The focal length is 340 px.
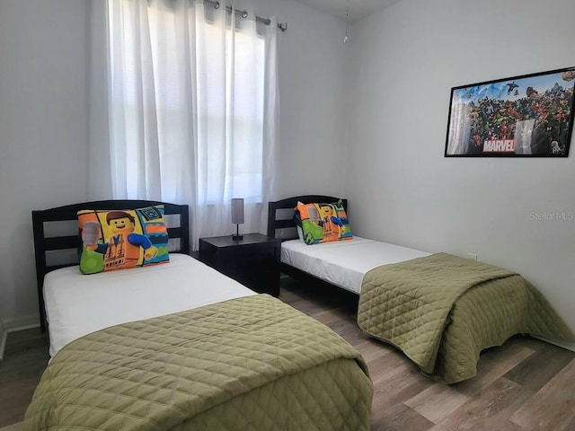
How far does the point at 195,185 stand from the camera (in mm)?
2838

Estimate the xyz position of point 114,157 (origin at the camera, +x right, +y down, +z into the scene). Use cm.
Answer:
(-129, -43, 250)

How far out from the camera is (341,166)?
3973mm

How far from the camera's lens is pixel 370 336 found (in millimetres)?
2471

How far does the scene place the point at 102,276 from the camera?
2152 millimetres

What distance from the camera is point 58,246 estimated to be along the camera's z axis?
92.8 inches

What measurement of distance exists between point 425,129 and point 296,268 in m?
1.78

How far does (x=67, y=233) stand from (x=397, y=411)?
8.06 ft

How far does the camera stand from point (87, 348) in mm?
1279

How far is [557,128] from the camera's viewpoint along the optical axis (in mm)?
2340

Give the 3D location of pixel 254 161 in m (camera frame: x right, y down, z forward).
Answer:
(-0.31, -0.52, 3.20)

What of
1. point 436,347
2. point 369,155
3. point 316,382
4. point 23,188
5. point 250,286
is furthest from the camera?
point 369,155

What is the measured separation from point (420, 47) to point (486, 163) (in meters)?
1.29

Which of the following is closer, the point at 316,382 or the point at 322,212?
the point at 316,382

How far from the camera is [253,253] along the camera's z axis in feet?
9.57

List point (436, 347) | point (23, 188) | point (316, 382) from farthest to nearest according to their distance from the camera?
1. point (23, 188)
2. point (436, 347)
3. point (316, 382)

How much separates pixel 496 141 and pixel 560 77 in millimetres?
549

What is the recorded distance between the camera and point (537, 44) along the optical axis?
2.40m

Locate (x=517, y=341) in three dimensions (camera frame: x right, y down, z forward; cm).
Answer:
(169, 93, 246)

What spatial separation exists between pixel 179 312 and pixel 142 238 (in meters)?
0.99

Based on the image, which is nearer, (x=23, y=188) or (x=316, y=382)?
(x=316, y=382)

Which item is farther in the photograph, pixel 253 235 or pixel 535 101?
pixel 253 235

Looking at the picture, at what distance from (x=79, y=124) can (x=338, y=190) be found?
2647mm
